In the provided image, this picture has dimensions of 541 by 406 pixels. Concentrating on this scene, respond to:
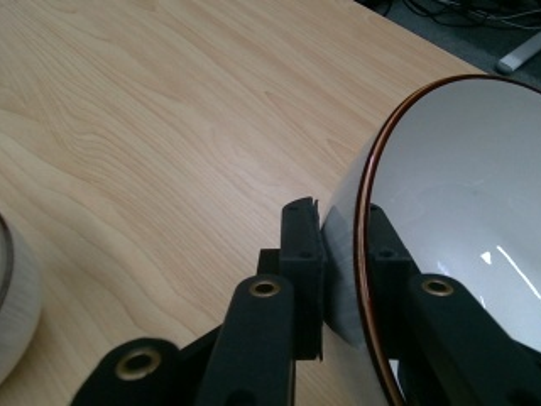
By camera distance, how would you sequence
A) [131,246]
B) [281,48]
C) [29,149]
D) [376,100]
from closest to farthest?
[131,246] < [29,149] < [376,100] < [281,48]

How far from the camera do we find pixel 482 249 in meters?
0.143

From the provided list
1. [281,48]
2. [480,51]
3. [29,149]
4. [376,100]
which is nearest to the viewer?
[29,149]

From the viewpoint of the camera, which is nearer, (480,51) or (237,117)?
(237,117)

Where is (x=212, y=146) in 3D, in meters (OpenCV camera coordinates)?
(-0.044, -0.043, 0.286)

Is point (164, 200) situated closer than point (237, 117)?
Yes

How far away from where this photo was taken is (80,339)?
20.8 centimetres

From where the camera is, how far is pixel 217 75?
1.092ft

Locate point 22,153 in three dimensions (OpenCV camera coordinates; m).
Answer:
(-0.179, -0.036, 0.280)

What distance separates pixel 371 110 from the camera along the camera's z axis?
312mm

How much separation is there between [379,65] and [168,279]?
0.275m

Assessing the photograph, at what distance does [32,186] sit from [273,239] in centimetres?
16.9

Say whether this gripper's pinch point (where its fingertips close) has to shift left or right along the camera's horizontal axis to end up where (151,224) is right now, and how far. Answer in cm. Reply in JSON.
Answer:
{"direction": "left", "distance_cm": 9.6}

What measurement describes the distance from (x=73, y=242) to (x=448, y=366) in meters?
0.242

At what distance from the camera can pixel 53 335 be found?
20.9 cm

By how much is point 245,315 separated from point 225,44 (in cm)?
34.5

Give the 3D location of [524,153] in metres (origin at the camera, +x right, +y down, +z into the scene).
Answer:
(0.088, -0.017, 0.119)

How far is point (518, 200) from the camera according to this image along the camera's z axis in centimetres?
13.2

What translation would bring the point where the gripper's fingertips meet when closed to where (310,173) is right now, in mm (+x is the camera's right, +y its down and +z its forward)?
(12, -31, 162)

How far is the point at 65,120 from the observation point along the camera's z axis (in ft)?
0.978

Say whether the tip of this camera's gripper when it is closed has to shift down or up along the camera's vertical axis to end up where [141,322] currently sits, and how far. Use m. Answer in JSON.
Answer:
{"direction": "down", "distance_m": 0.059}

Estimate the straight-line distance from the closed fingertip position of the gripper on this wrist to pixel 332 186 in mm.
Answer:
159

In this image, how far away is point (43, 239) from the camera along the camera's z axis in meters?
0.241

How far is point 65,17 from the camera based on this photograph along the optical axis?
37.6 cm

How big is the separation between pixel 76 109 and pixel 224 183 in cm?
14.2

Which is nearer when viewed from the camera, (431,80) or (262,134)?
(262,134)

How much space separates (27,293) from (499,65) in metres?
1.741
